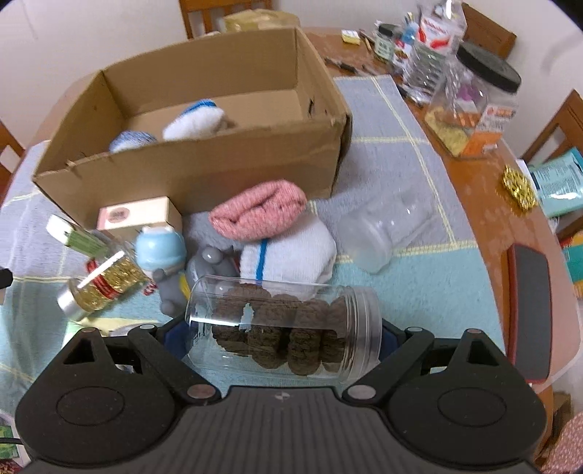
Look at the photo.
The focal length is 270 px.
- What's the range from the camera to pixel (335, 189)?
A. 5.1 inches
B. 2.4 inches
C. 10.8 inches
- C
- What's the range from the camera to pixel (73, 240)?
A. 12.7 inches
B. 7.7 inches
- B
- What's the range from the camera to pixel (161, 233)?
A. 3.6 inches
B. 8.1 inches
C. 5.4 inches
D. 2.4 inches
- B
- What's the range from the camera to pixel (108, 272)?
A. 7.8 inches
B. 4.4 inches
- A
